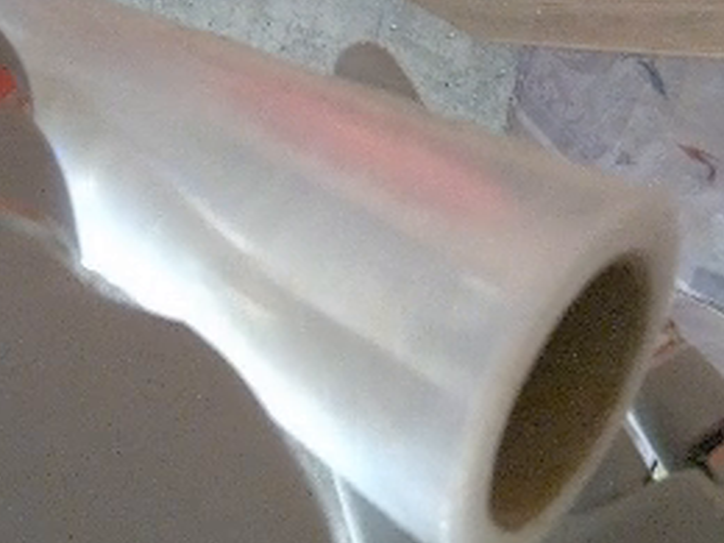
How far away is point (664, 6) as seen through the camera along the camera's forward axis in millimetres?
521

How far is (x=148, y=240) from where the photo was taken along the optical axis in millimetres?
93

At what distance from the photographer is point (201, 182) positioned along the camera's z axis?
0.09 metres

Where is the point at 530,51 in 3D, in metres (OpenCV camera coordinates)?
(0.229, -0.263, 0.850)

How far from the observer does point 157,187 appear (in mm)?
93

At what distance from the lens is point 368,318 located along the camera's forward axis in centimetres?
6.6

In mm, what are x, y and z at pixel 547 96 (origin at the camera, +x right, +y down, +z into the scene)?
(238, -199, 797)

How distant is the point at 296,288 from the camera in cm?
7.3

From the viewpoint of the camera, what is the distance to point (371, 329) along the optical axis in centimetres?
6.5

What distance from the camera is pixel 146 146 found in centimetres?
9.6

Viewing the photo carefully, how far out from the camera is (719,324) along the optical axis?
51.4 centimetres
